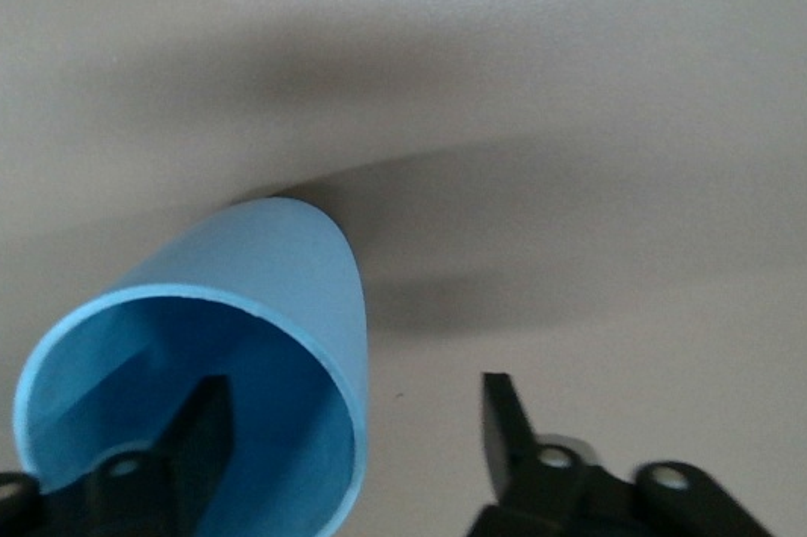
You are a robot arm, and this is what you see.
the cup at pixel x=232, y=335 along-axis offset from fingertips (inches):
2.4
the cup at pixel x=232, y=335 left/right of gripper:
left
